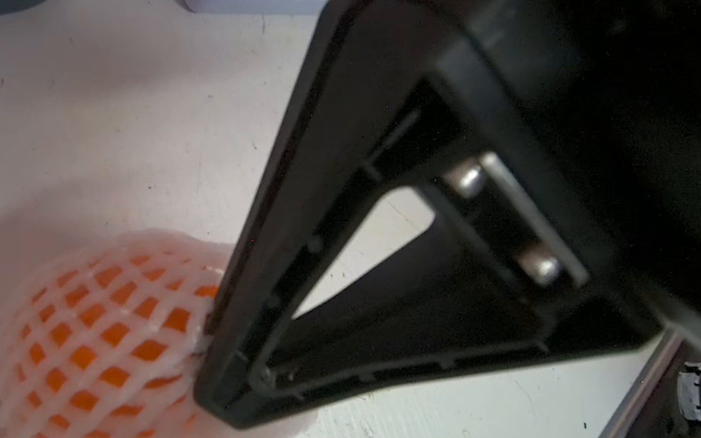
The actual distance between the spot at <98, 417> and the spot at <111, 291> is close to 3 centimeters.
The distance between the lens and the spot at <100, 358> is 10 centimeters.
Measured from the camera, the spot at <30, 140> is 16 centimeters away.
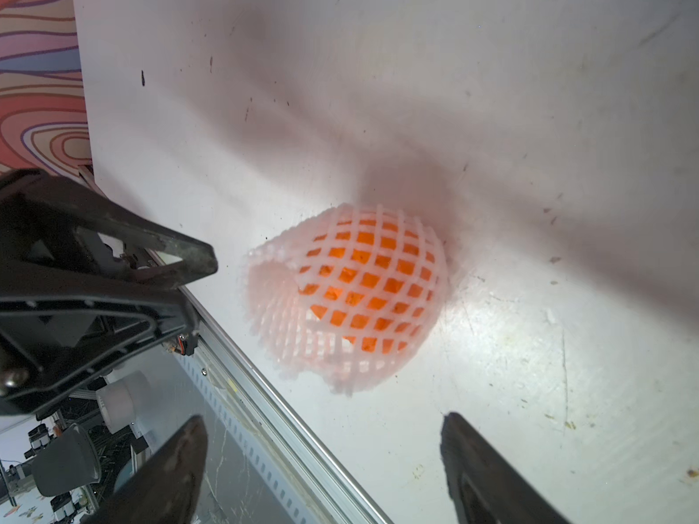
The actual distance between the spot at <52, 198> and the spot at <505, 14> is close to 21 centimeters.
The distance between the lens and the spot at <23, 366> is 11 centimeters.
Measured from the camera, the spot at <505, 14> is 13 centimeters away.
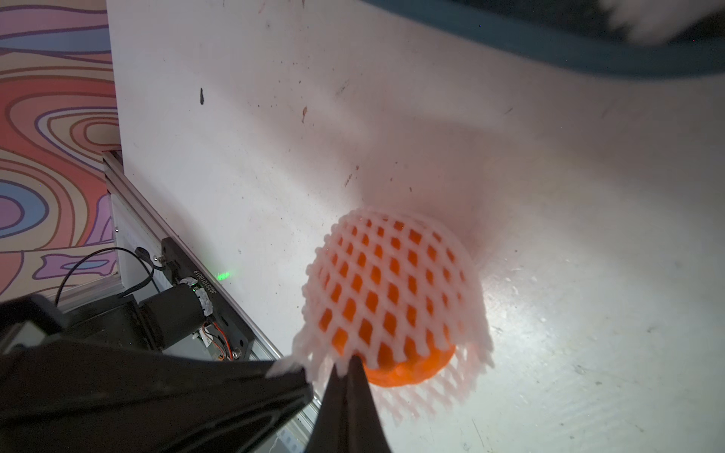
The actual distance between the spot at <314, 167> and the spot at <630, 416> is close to 22 centimeters.
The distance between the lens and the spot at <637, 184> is 10 centimeters.
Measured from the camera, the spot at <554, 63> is 11 centimeters away.
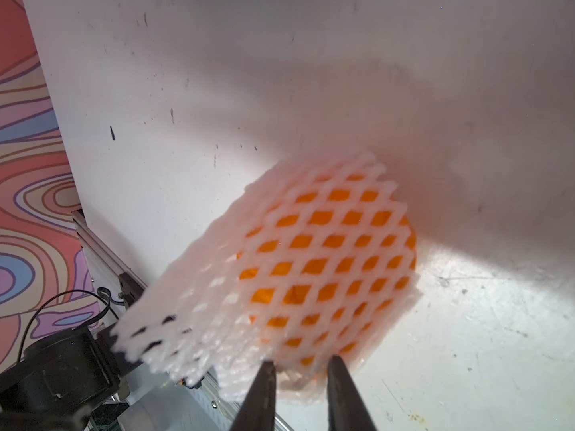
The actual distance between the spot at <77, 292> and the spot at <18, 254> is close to 13 centimeters.
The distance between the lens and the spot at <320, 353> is 9 centimeters.
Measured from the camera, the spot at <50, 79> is 39 centimeters away.
